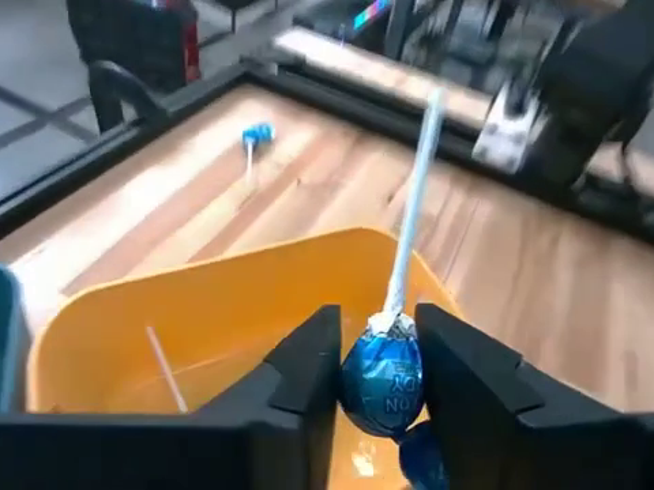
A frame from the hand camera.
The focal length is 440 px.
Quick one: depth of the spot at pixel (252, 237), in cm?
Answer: 37.2
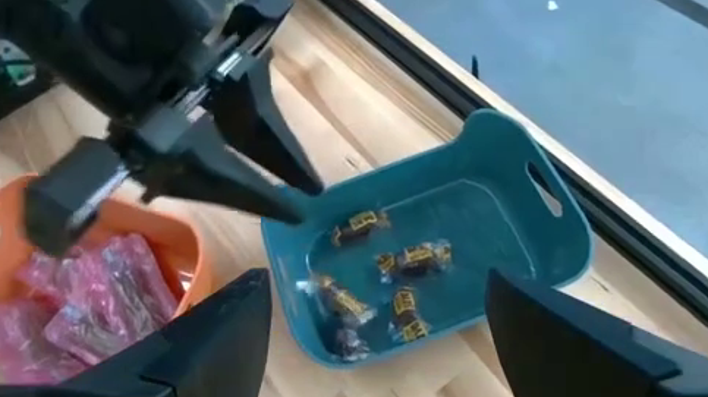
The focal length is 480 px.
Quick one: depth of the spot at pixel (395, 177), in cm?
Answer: 39.2
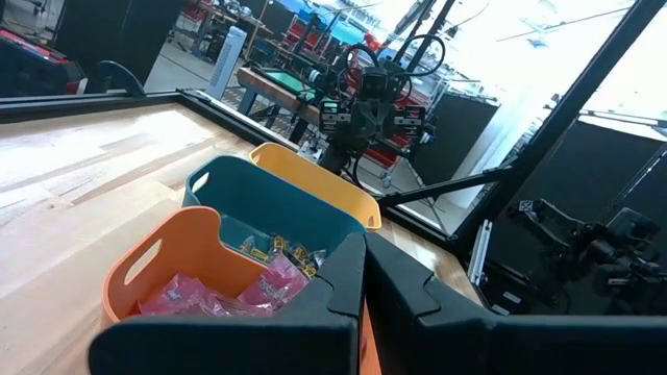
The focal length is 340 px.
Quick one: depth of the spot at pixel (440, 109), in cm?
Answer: 453.7
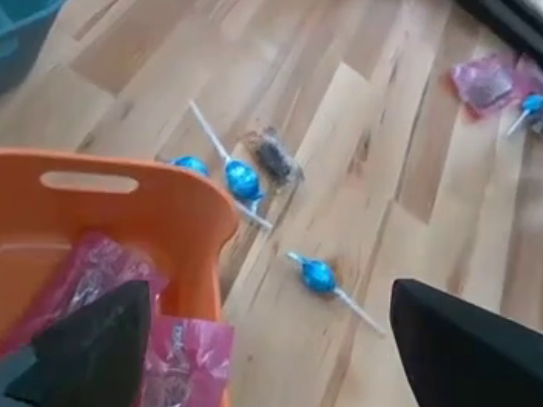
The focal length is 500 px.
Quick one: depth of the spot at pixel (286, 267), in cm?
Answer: 35.3
